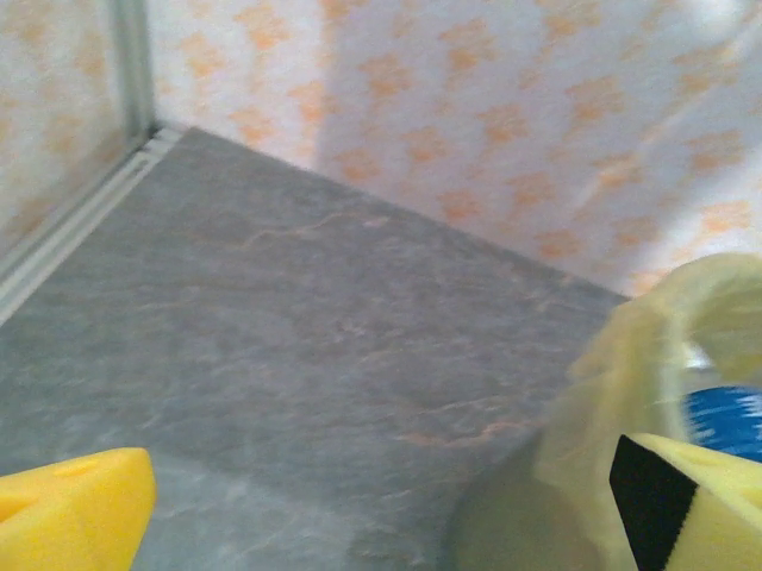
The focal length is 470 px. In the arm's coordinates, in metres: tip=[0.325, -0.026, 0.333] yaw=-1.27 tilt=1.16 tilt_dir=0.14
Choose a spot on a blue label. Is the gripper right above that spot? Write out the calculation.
Blue label: pixel (723, 415)
Where the gripper would land: below the image
Gap right in the image ≈ 0.163 m
Gap up in the image ≈ 0.048 m
Image right, in the arm's axes = (cos(yaw), sin(yaw)) = (cos(-1.27), sin(-1.27)) = (0.296, -0.955)
Image up, in the arm's axes = (-sin(yaw), cos(yaw)) = (0.955, 0.296)
Move = gap right × image right + gap up × image up = 0.163 × (0.296, -0.955) + 0.048 × (0.955, 0.296) = (0.094, -0.141) m
New position = tip + move = (0.325, -0.026) + (0.094, -0.141) = (0.419, -0.167) m
Length of the move = √(0.094² + (-0.141)²) = 0.169 m
Lined up (within 0.02 m)? 0.169 ≥ 0.02, so no
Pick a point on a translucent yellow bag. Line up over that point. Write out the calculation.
Translucent yellow bag: pixel (631, 377)
Where the gripper would land: below the image
Gap right in the image ≈ 0.131 m
Gap up in the image ≈ 0.064 m
Image right, in the arm's axes = (cos(yaw), sin(yaw)) = (cos(-1.27), sin(-1.27)) = (0.296, -0.955)
Image up, in the arm's axes = (-sin(yaw), cos(yaw)) = (0.955, 0.296)
Move = gap right × image right + gap up × image up = 0.131 × (0.296, -0.955) + 0.064 × (0.955, 0.296) = (0.100, -0.106) m
New position = tip + move = (0.325, -0.026) + (0.100, -0.106) = (0.425, -0.132) m
Length of the move = √(0.100² + (-0.106)²) = 0.146 m
Lined up before moving (within 0.02 m)? 0.146 ≥ 0.02, so no
